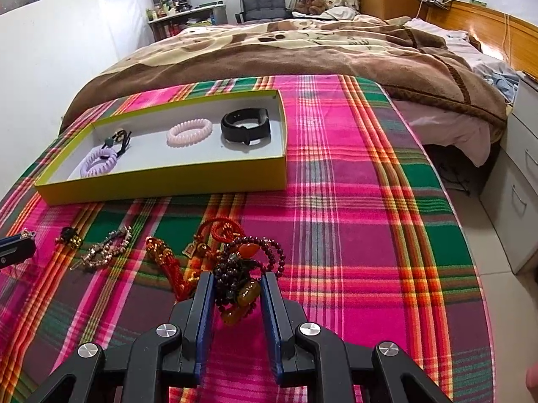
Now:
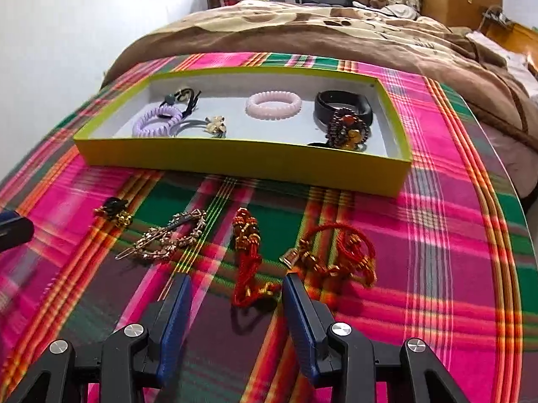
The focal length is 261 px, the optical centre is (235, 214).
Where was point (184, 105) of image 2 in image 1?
[120, 145]
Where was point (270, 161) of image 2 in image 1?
[174, 181]
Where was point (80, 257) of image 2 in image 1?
[47, 275]
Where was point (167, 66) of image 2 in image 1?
[109, 110]
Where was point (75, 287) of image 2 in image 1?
[45, 297]
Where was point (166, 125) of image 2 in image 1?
[105, 164]
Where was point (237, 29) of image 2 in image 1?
[176, 61]
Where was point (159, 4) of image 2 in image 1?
[107, 43]
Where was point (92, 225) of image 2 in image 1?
[55, 251]
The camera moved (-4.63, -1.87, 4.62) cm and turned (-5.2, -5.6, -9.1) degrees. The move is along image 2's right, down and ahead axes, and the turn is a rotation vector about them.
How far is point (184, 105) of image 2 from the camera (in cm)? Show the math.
Match in image 1: (120, 145)
Lens distortion: too large to triangulate
Depth by eye ≈ 27.7 cm
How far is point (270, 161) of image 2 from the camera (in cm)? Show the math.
Match in image 1: (174, 181)
Lens distortion: small
Corrected for the turn = (174, 181) rotated by (5.2, 5.6, 9.1) degrees = (207, 150)
Disparity in x = 207 - 270 = -63 px
Pixels from centre = 207 - 235 = -28 px
Depth = (focal length * move right - pixels from centre * move ahead) / disparity = (261 * (-4.63) - (-28) * 4.62) / (-63) = (-1208.43 - (-129.36)) / (-63) = -1079.07 / (-63) = 17.1 cm
